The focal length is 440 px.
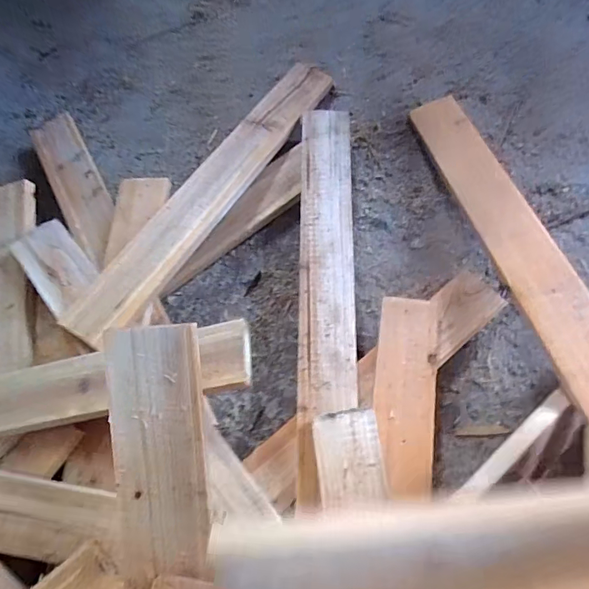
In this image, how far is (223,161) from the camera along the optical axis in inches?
21.65

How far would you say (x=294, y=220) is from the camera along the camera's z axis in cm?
57.9

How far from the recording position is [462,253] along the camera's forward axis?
0.558 m

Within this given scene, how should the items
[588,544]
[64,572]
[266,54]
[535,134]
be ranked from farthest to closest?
1. [266,54]
2. [535,134]
3. [64,572]
4. [588,544]

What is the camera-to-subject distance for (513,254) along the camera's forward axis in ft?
1.544

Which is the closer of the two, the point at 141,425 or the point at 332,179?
the point at 141,425

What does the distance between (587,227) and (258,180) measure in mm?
411

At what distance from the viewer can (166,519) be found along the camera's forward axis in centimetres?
30.3

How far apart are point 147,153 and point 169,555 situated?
1.701 feet

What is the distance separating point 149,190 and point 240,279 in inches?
6.21

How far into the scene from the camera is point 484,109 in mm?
618

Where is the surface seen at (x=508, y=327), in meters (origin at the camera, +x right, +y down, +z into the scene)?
(0.249, 0.039, 0.517)

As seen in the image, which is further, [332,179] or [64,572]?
[332,179]

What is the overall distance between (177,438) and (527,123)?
59.8 cm

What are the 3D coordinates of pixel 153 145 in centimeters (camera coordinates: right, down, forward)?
(-20.2, -21.3, 63.5)

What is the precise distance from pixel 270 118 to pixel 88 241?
28.4 cm

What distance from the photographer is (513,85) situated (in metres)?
0.626

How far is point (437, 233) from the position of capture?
1.871 feet

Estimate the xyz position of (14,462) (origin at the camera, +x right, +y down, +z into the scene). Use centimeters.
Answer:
(-28.0, 16.8, 44.4)

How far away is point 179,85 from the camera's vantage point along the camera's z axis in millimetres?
663

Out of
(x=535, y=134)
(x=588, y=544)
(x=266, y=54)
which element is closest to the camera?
(x=588, y=544)

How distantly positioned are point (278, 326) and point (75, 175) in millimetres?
342

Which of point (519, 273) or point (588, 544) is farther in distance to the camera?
point (519, 273)
